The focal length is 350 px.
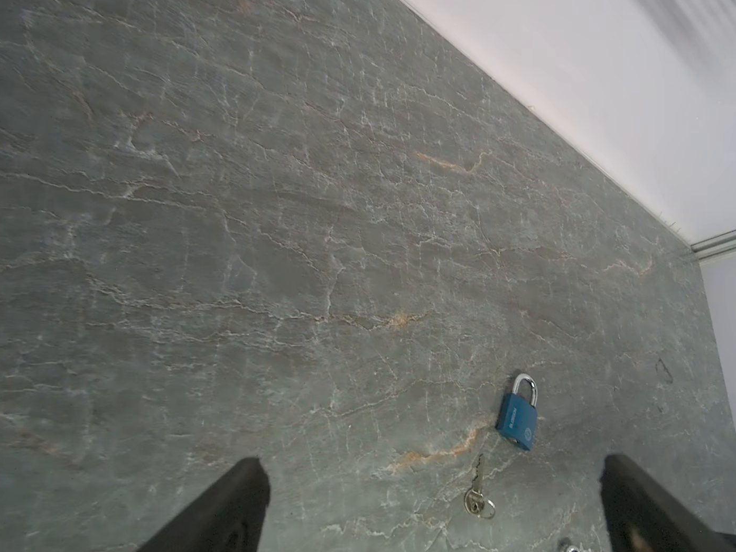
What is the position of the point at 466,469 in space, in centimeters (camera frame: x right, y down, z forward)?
(8.3, 15.1, 28.6)

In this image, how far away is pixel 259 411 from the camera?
0.784 ft

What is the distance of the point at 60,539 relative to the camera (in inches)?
7.55

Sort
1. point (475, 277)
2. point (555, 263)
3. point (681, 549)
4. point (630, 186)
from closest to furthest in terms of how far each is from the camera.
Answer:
point (681, 549) → point (475, 277) → point (555, 263) → point (630, 186)

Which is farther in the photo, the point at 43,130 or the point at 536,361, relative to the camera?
the point at 536,361

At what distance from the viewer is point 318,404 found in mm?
255

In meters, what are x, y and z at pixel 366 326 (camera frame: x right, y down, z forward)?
(0.002, 0.037, 0.286)

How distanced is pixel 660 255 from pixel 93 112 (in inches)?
30.18

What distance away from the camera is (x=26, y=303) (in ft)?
0.698

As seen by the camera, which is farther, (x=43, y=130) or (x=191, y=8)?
(x=191, y=8)

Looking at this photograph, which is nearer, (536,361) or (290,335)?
(290,335)

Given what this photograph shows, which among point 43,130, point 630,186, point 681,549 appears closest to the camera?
point 681,549

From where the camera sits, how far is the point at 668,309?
20.80 inches

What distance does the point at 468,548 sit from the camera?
0.267 metres

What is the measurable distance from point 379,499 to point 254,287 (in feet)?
0.534

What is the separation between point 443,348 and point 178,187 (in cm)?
22.9

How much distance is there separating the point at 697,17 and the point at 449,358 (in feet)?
1.648

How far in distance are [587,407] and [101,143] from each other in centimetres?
47.9

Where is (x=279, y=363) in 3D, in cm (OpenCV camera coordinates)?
(-5.7, 5.5, 25.3)

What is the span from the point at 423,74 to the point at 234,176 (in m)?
0.256

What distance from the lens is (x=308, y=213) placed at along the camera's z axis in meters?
0.294

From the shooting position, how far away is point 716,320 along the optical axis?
616 millimetres

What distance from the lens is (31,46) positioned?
0.820ft
